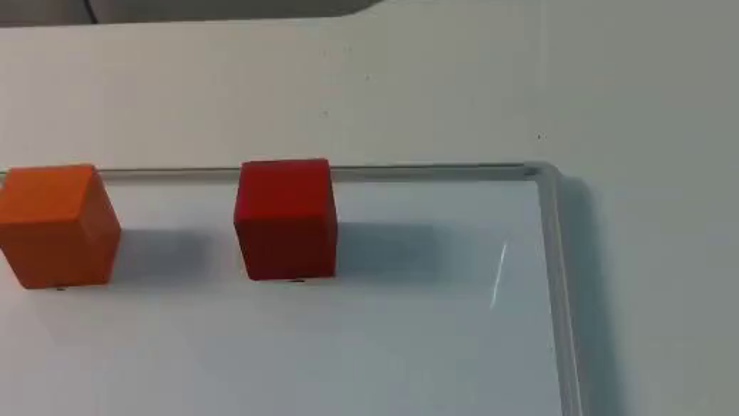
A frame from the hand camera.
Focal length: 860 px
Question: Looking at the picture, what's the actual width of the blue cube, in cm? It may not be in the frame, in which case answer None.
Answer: None

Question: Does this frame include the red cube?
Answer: Yes.

